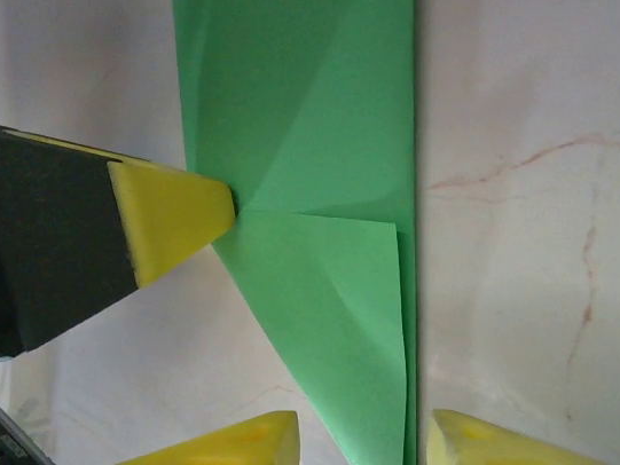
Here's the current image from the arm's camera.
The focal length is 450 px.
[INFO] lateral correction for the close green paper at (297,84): left
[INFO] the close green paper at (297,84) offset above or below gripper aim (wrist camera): 6.3cm up
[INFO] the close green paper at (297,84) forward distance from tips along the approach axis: 6.9cm
